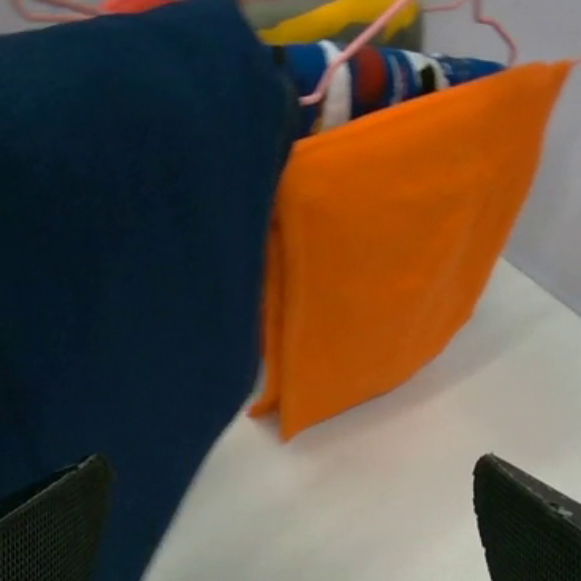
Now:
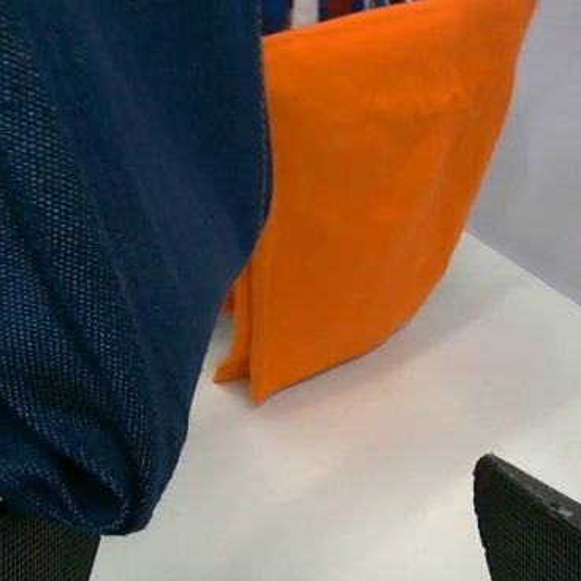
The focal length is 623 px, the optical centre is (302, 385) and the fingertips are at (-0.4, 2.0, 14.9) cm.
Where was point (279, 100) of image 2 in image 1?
[306, 200]
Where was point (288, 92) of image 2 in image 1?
[315, 192]
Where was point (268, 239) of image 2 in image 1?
[296, 314]
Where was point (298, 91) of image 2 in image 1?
[324, 189]
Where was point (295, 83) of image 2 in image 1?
[321, 182]
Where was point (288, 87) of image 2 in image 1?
[315, 188]
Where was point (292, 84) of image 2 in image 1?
[318, 184]
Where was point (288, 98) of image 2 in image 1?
[315, 197]
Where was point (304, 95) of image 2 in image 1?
[330, 192]
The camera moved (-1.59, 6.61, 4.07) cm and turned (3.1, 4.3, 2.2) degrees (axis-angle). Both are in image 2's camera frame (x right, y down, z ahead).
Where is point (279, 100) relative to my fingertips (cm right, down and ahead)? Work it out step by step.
Same point in image 1: (306, 200)
Lens distortion: small
With the camera's turn undone = (306, 200) rotated by (-3.1, -4.3, -2.2) degrees = (253, 237)
Disparity in y = 237 − 100 = 137 px
Pixels from centre = 237 − 385 = -148 px
Depth = (focal length × move down − pixels from centre × move ahead) ÷ disparity = (623 × 6.61 − (-148) × 4.07) ÷ 137 = (4118.03 − (-602.36)) ÷ 137 = 4720.39 ÷ 137 = 34.5 cm
Right of the camera = (x − centre x) × depth ÷ focal length = (279 − 302) × 34.5 ÷ 623 = -1.3 cm
Down from the camera = (y − centre y) × depth ÷ focal length = (100 − 385) × 34.5 ÷ 623 = -15.8 cm
From the fingertips = (right, down, depth) − fingertips = (-1.3, -15.8, 34.5) − (-0.4, 2.0, 14.9) = (-0.9, -17.8, 19.6) cm
Between the fingers? no
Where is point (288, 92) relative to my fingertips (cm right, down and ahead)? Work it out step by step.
Same point in image 1: (315, 192)
Lens distortion: small
With the camera's turn undone = (315, 192) rotated by (-3.1, -4.3, -2.2) degrees = (262, 229)
Disparity in y = 229 − 92 = 137 px
Pixels from centre = 229 − 385 = -156 px
Depth = (focal length × move down − pixels from centre × move ahead) ÷ disparity = (623 × 6.61 − (-156) × 4.07) ÷ 137 = (4118.03 − (-634.92)) ÷ 137 = 4752.95 ÷ 137 = 34.7 cm
Right of the camera ≈ -0.7 cm
Down from the camera ≈ -16.5 cm
From the fingertips = (right, down, depth) − fingertips = (-0.7, -16.5, 34.7) − (-0.4, 2.0, 14.9) = (-0.3, -18.5, 19.8) cm
Between the fingers? no
